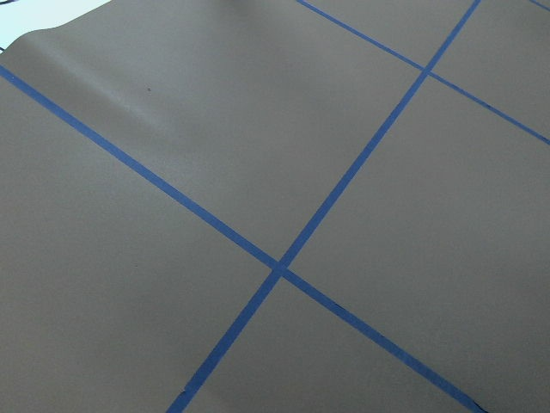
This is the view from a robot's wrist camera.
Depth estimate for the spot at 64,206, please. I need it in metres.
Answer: Somewhere near 0.372 metres.
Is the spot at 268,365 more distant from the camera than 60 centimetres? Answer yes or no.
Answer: No
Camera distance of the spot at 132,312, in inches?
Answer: 13.1 inches or so.
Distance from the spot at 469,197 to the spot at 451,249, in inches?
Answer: Roughly 3.3 inches.
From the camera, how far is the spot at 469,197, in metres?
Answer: Looks like 0.475 metres.
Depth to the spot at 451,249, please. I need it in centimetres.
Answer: Close to 43.0 centimetres.
